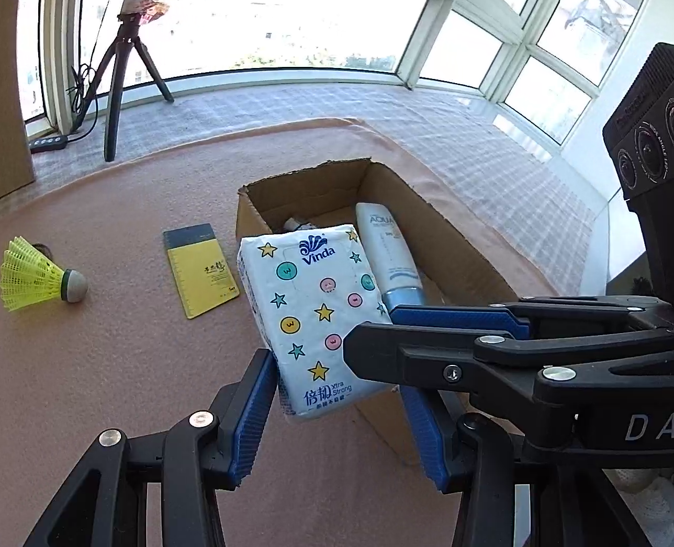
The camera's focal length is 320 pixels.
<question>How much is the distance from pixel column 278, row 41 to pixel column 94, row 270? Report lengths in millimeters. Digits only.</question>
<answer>593</answer>
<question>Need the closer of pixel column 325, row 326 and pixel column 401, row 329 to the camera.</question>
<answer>pixel column 401, row 329</answer>
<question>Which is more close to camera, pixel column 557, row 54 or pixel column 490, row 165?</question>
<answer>pixel column 490, row 165</answer>
